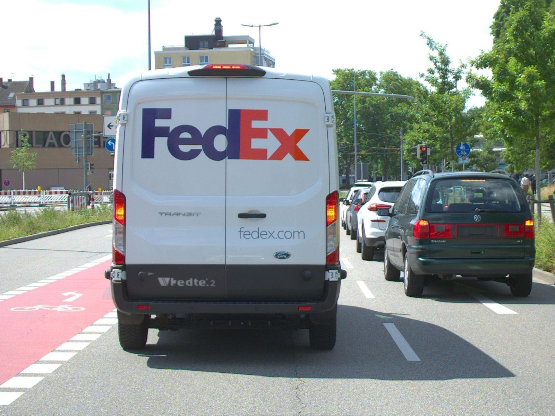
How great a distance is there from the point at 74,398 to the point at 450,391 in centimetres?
277

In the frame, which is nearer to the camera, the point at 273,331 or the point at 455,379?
the point at 455,379

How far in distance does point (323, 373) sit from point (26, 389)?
2.37m

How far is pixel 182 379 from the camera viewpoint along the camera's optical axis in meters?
9.58

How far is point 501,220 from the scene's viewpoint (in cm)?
1573

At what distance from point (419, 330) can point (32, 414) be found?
18.8 feet

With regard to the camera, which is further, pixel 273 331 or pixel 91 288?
pixel 91 288

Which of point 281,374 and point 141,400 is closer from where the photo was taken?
point 141,400

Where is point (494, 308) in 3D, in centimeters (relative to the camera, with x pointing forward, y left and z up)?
(1511, -276, -126)

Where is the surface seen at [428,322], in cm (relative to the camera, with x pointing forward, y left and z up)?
(1345, -171, -129)

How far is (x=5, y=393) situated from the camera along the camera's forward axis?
346 inches

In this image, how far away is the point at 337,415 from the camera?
7.93 m

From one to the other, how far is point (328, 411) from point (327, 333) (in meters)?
2.62

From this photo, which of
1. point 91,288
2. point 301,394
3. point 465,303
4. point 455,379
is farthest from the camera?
point 91,288

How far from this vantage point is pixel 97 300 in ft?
51.8

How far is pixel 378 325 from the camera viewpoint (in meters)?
13.2

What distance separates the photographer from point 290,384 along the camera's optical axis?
952 centimetres

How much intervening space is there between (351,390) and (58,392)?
7.23 ft

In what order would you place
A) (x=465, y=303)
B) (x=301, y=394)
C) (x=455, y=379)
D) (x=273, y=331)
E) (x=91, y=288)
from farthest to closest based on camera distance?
(x=91, y=288) > (x=465, y=303) > (x=273, y=331) > (x=455, y=379) > (x=301, y=394)

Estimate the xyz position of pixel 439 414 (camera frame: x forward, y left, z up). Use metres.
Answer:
(8.03, -1.10, -1.39)

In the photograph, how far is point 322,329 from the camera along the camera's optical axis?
32.8 feet

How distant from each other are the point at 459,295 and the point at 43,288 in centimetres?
607

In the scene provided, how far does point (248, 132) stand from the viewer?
9907mm
